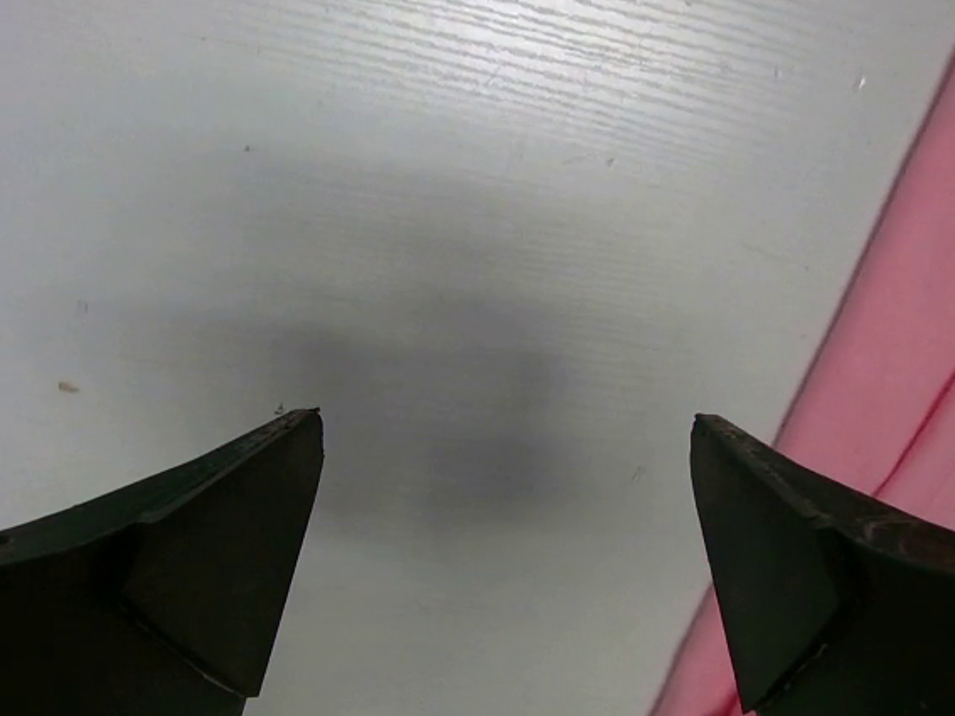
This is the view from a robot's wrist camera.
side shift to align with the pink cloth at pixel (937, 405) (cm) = right 16.0
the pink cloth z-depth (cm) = 24.8
